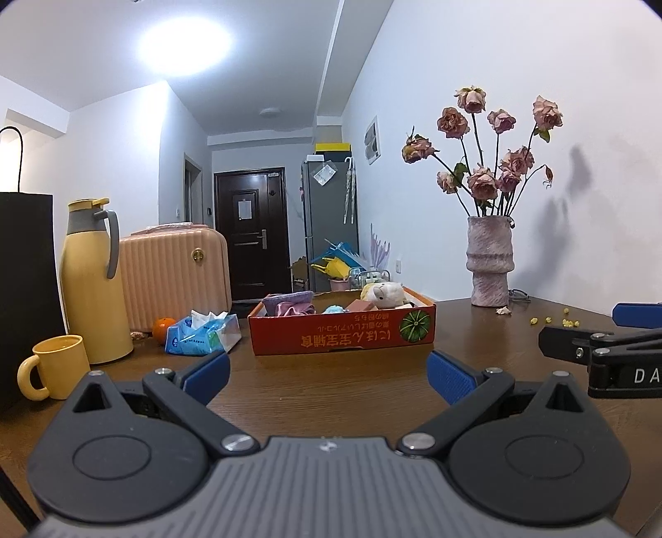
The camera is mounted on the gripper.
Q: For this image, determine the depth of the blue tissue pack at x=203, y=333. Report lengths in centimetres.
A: 52.2 cm
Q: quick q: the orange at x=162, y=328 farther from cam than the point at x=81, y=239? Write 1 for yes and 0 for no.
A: 1
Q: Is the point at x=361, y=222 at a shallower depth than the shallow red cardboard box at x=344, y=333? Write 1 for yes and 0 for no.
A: 0
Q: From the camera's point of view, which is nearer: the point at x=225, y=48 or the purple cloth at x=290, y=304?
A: the purple cloth at x=290, y=304
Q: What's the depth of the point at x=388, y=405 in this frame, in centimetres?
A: 33.4 cm
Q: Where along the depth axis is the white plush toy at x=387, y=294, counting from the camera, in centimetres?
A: 56.7 cm
